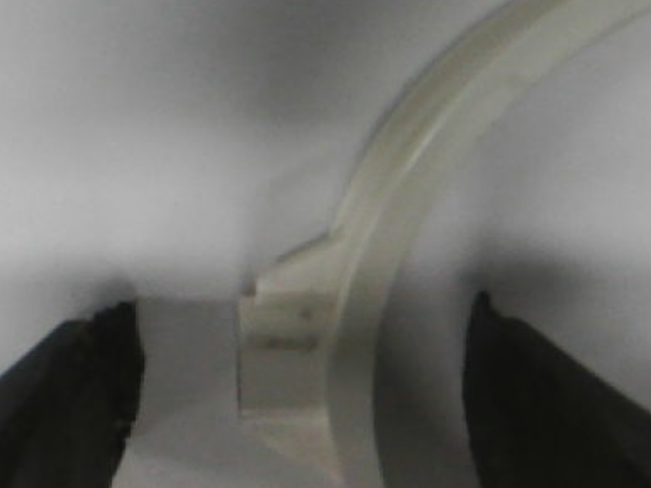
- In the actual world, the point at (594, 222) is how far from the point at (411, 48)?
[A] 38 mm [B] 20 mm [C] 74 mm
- A
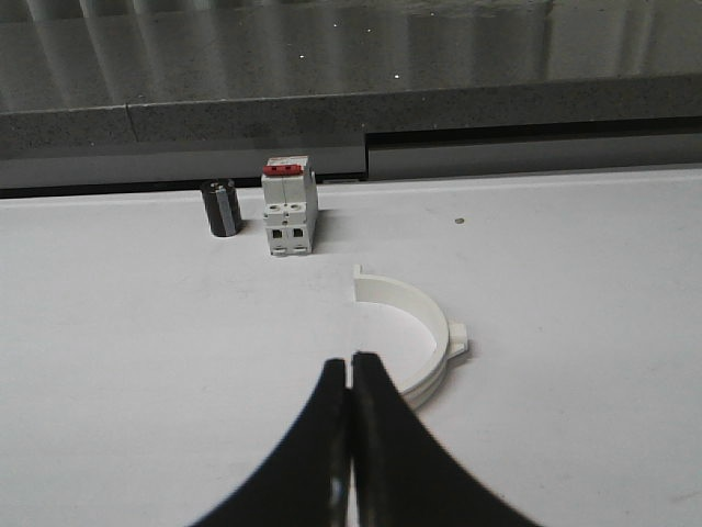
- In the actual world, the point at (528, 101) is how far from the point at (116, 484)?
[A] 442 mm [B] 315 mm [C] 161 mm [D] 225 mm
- A
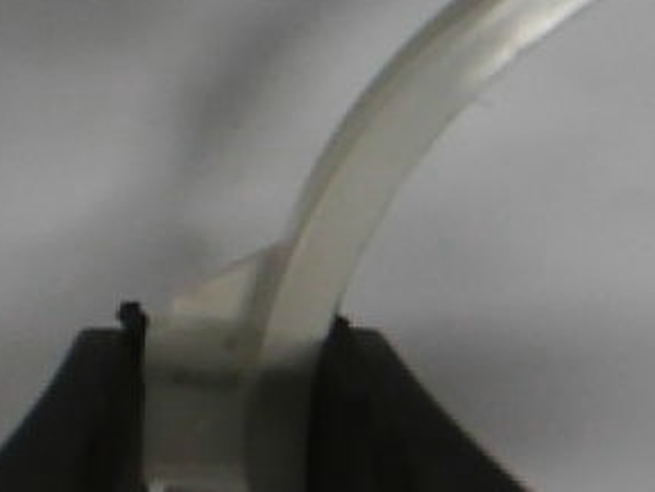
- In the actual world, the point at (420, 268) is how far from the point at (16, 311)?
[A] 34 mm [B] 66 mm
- B
